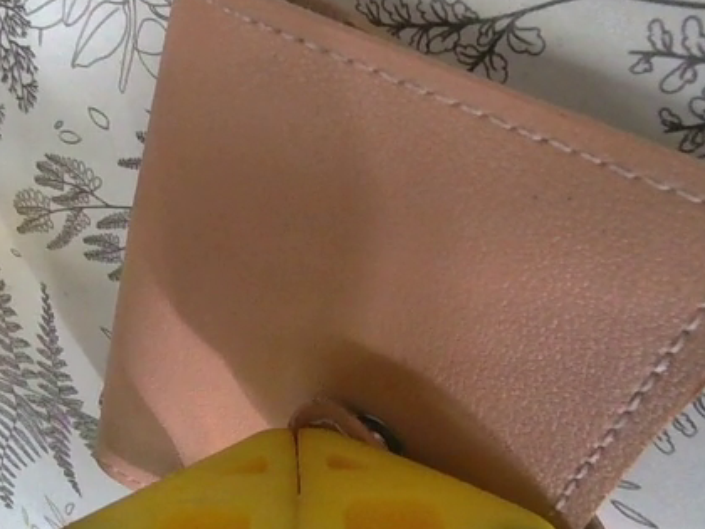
> Is the surface at [192, 331] set back farther from the camera than the surface at [668, 61]? Answer yes or no.
yes
> hey which is further back, the surface at [635, 427] or the surface at [66, 54]
the surface at [66, 54]
> Please determine how far apart the surface at [601, 370] and the surface at [192, 331] are.
0.057 meters
> What's the camera's distance to the surface at [383, 131]?
0.071 meters
> So how far is the surface at [635, 427] from the surface at [383, 131]?
0.040 meters
> is the camera less than 0.2 meters away from the surface at [328, 311]
Answer yes or no.
yes
> Measure the surface at [328, 311] to the surface at [66, 54], straight line.
0.072 meters
> What depth would a depth sensor at the camera report for the surface at [601, 370]?
0.069 meters
